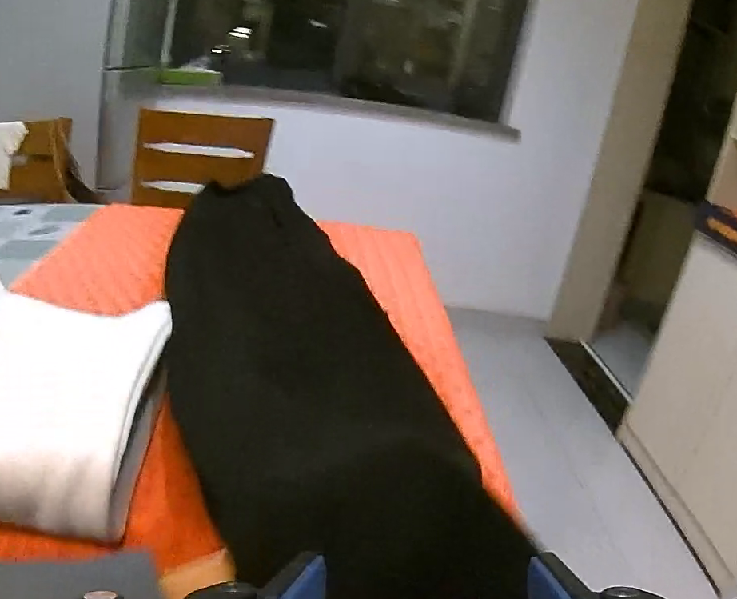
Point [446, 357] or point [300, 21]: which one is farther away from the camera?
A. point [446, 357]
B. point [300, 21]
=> B.
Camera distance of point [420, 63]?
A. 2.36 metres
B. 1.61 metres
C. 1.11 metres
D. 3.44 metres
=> A.
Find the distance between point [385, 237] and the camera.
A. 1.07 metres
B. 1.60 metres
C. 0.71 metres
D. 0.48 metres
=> A.
